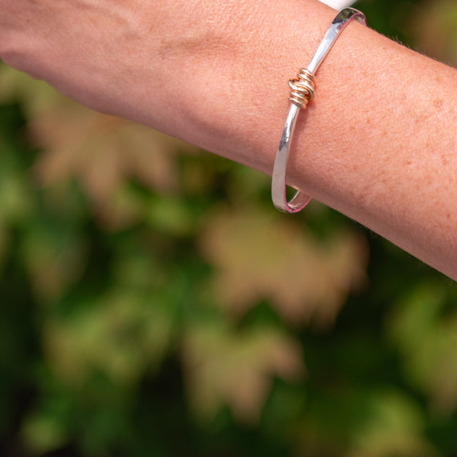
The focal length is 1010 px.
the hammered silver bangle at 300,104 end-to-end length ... 6.2 centimeters
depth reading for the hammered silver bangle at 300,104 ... 30.6 centimeters
